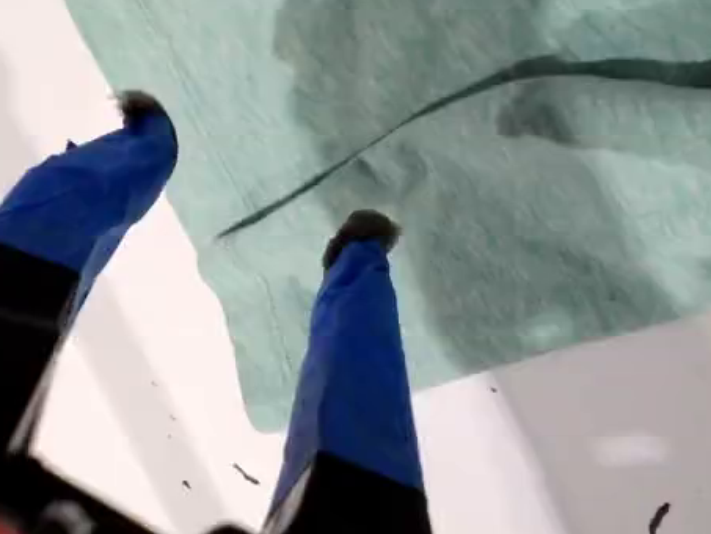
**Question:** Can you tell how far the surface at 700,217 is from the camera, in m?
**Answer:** About 0.165 m from the camera.

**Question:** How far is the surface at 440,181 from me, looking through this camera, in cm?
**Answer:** It's 19.2 cm away.

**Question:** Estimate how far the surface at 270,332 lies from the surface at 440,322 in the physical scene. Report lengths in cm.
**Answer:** Straight line: 6.1 cm.

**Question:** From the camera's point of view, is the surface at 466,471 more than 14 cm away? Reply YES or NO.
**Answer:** YES

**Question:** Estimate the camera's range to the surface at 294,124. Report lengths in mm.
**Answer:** Looks like 209 mm.

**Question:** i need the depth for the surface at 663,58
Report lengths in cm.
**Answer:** Maybe 16.3 cm.

